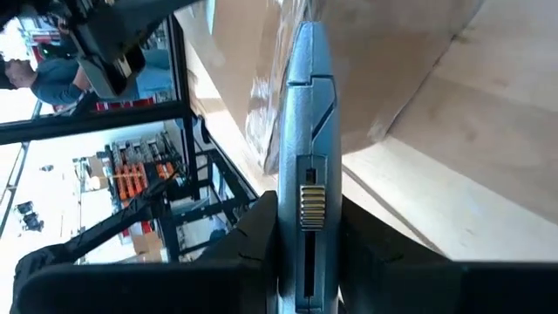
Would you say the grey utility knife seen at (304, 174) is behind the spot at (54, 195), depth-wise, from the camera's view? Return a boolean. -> False
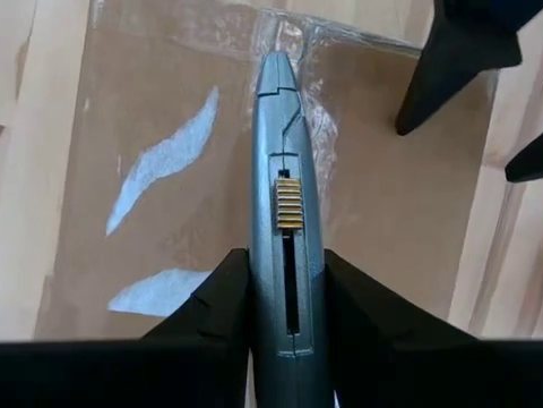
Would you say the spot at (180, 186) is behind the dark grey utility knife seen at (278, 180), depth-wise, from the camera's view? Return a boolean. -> True
